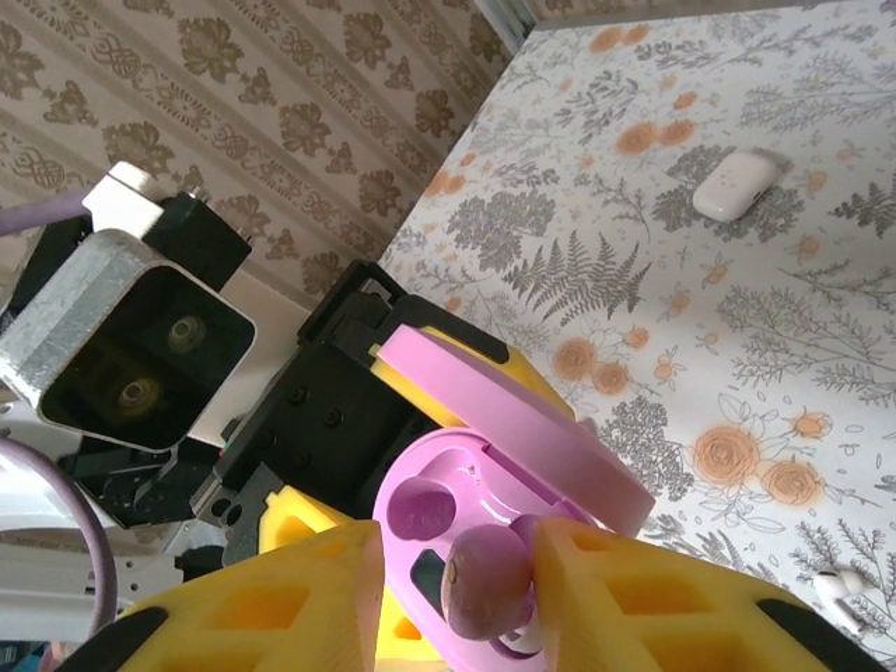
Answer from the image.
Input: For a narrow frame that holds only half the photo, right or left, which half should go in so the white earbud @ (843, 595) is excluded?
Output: left
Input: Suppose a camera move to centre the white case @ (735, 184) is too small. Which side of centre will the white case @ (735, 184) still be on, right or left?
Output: right
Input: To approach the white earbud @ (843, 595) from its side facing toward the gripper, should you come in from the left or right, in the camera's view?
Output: left
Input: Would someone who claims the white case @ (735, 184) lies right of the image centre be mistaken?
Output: no
